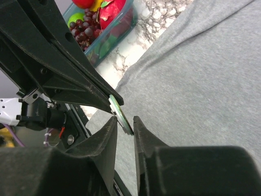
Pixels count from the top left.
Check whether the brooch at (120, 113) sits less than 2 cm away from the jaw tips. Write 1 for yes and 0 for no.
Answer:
1
